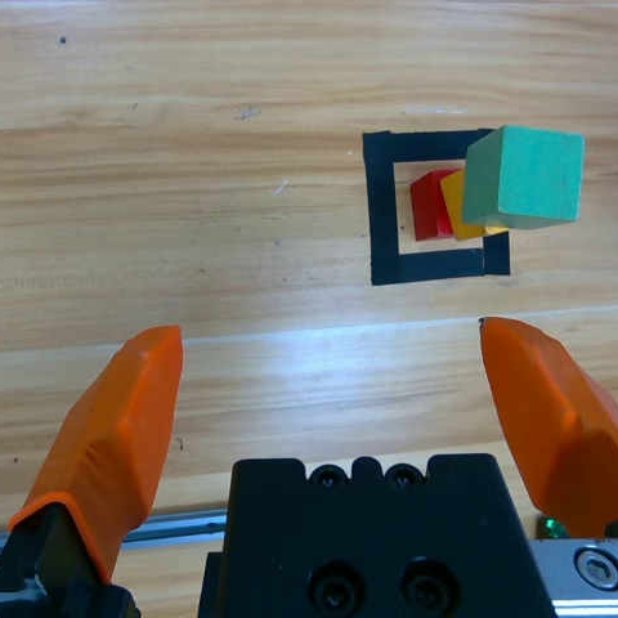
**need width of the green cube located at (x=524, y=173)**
0.053m

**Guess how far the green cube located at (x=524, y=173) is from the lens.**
0.230m

